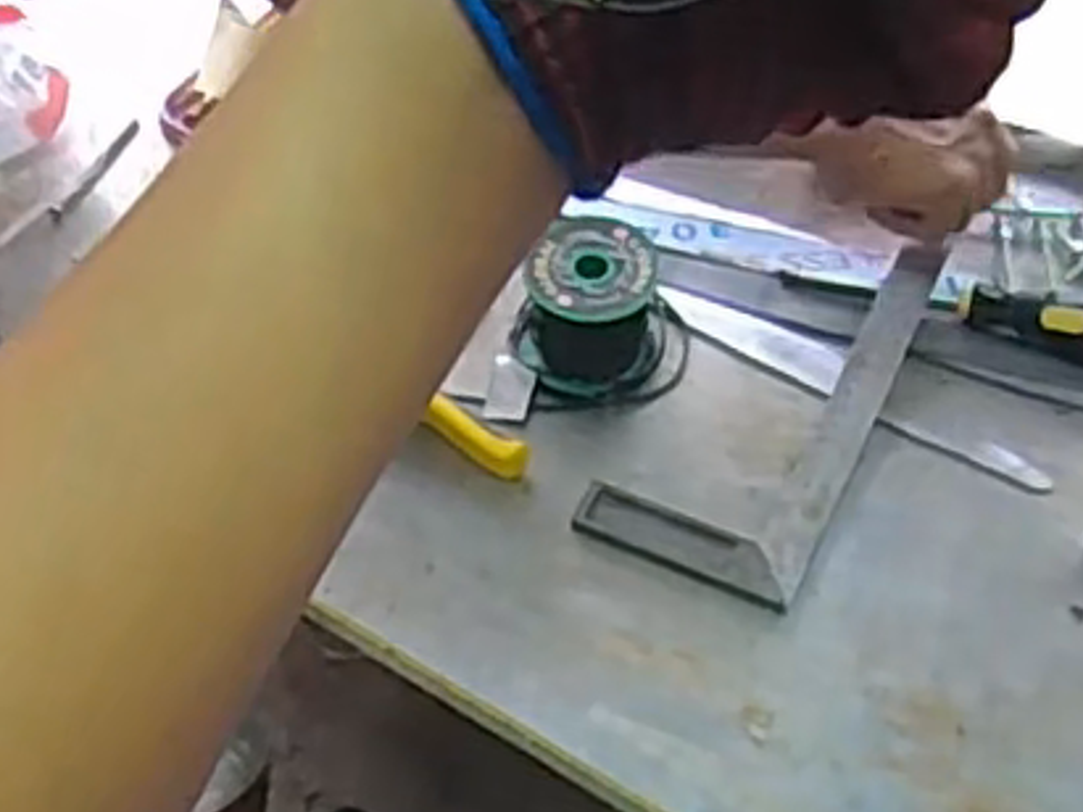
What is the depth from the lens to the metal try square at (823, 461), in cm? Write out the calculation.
Edges: (927, 245), (758, 605)
Actual span across the line of sight: about 20.5 cm
Apparent span = sqrt((927 - 758)^2 + (605 - 245)^2) = 398 px
Focal length: about 1540 px
Depth = focal length * actual span / apparent span = 1540 * 20.5 / 398 = 79.3 cm
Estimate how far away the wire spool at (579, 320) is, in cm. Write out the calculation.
Edges: (589, 217), (590, 400)
Actual span across the line of sight: about 9.5 cm
Apparent span = sqrt((590 - 589)^2 + (400 - 217)^2) = 183 px
Depth = focal length * actual span / apparent span = 1540 * 9.5 / 183 = 79.9 cm
